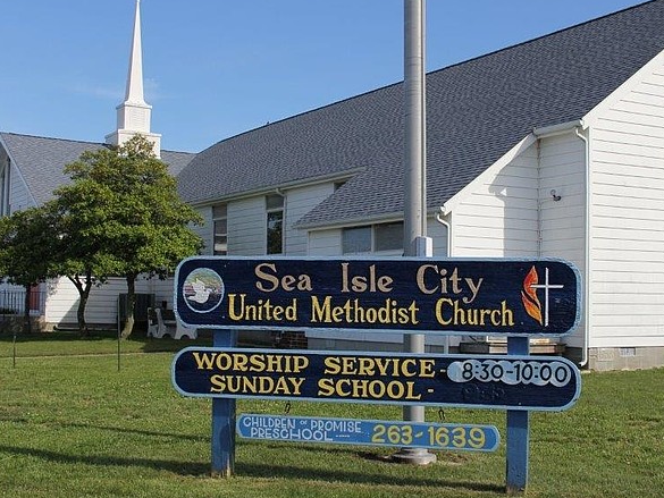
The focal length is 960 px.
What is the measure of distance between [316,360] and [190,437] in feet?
9.34

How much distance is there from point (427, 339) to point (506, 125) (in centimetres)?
518

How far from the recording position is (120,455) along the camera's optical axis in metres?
9.48

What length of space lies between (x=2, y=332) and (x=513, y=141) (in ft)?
75.2

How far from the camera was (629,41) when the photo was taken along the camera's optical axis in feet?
67.7

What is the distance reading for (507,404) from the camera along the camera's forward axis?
7.87 m

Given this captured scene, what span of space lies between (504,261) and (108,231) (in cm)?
1960

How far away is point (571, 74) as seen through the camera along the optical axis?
2092cm

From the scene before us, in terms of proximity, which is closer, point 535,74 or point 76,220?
point 535,74

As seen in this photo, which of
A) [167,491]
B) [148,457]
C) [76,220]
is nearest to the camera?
[167,491]

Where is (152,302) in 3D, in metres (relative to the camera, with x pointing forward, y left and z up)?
(33.80, 6.31, -1.88)

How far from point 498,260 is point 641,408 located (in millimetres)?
5615

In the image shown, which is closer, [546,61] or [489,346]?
[489,346]

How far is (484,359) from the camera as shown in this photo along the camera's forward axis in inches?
314

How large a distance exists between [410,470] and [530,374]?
1.68 metres

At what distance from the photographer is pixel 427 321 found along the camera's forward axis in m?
8.17

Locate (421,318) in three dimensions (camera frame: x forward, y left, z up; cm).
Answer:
(818, -77, -59)

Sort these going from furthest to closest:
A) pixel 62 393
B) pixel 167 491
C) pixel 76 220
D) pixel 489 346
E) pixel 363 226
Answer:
pixel 76 220
pixel 363 226
pixel 489 346
pixel 62 393
pixel 167 491

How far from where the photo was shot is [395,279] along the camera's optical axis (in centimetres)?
824

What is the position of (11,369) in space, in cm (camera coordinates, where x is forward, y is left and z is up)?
(1819, 605, -227)

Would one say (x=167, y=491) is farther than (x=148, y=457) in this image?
No

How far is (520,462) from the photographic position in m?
7.81

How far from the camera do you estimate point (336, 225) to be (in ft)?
70.6
